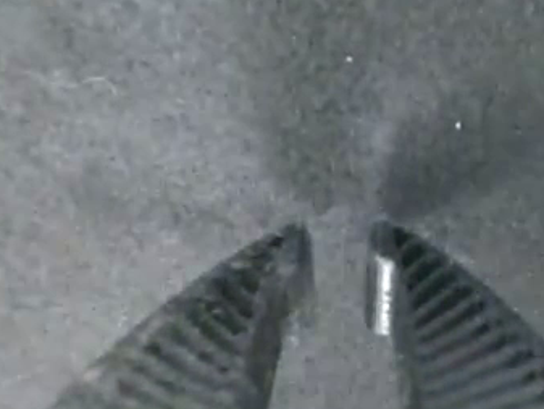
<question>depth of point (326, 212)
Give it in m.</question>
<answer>0.128 m</answer>
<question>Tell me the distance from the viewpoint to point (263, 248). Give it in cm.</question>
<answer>12.1 cm</answer>
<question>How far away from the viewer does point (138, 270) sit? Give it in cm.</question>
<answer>14.0 cm</answer>
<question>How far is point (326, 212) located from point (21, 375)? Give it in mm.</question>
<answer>73 mm</answer>
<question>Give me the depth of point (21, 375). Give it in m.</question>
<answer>0.157 m</answer>
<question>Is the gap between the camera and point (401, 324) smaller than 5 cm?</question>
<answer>No</answer>
